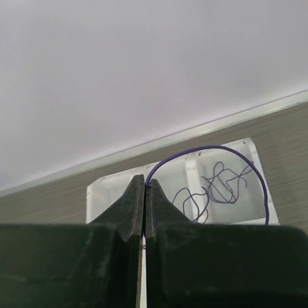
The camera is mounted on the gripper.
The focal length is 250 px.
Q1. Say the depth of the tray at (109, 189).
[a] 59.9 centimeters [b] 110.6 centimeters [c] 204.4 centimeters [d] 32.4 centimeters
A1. [a]

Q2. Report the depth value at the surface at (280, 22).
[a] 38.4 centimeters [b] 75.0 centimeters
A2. [a]

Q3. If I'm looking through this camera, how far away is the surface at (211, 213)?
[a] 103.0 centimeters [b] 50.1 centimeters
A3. [b]

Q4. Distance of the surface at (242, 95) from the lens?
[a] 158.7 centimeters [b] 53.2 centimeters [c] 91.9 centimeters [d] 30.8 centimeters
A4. [b]

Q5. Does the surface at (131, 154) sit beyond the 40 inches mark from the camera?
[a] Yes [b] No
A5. [b]

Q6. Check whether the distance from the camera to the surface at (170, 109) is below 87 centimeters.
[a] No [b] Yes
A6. [b]

